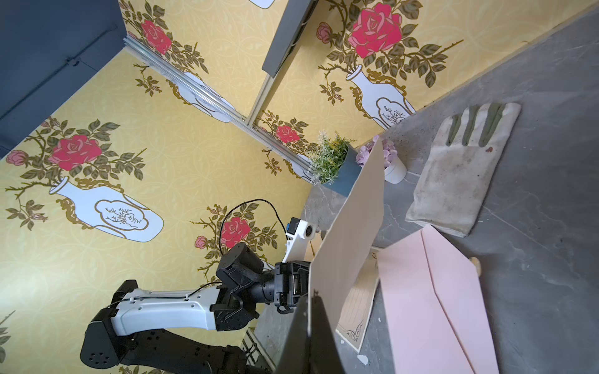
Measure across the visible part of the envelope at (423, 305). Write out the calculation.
Real size ≈ 14.9 cm
Opposite edges: (386, 312), (481, 296)
Size in the image = √((481 - 386)² + (312 - 296)²) = 96 px
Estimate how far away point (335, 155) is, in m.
0.553
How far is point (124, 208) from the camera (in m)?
0.725
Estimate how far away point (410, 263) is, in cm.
38.5
